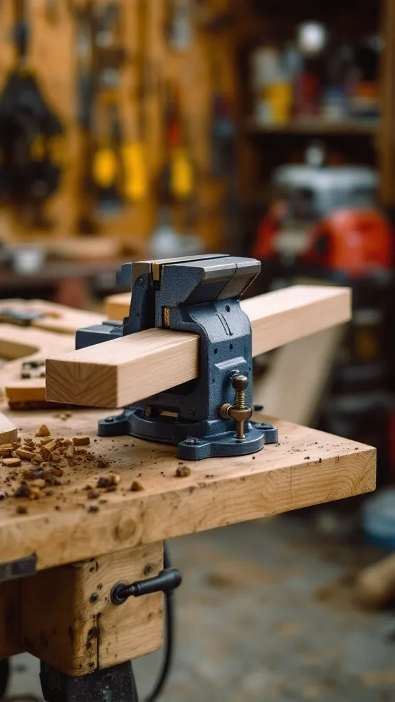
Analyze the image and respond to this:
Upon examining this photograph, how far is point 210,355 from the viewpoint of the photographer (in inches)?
47.7

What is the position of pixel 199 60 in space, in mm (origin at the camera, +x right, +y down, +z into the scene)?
(9, -1527, 4996)

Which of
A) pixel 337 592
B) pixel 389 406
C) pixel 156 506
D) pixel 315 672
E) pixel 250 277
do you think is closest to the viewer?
pixel 156 506

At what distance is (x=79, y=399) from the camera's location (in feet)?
3.62

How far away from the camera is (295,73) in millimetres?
4648

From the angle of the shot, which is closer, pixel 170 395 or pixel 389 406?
pixel 170 395

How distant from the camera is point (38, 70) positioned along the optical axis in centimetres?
443

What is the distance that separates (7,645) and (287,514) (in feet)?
9.08

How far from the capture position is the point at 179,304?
4.03ft

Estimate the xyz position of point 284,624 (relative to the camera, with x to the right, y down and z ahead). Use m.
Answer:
(0.26, 0.84, 2.90)

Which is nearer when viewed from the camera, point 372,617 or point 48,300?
point 372,617

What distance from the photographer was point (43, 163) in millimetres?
4363

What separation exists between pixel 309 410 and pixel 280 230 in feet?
2.96

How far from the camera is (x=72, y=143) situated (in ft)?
15.1

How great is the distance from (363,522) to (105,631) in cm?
269

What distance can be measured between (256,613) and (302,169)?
216 cm

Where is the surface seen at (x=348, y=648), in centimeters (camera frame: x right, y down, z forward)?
(44, 87, 277)

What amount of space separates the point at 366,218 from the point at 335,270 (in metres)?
0.27

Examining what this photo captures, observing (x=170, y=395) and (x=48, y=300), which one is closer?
(x=170, y=395)

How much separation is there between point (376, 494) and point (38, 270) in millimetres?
1623

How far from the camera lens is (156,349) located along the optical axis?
3.76 ft

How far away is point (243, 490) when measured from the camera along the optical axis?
3.73 ft

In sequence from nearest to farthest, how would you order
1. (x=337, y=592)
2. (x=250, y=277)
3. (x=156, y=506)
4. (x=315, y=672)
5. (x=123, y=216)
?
1. (x=156, y=506)
2. (x=250, y=277)
3. (x=315, y=672)
4. (x=337, y=592)
5. (x=123, y=216)
